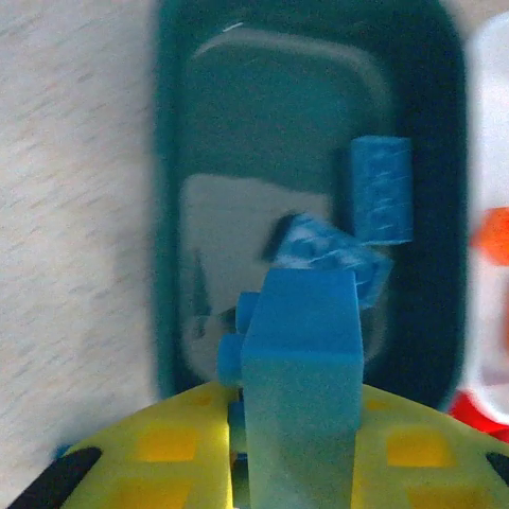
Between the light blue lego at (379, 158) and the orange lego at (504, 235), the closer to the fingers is the light blue lego.
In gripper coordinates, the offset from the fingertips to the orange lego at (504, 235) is 0.151 m right, 0.050 m down and 0.204 m forward.
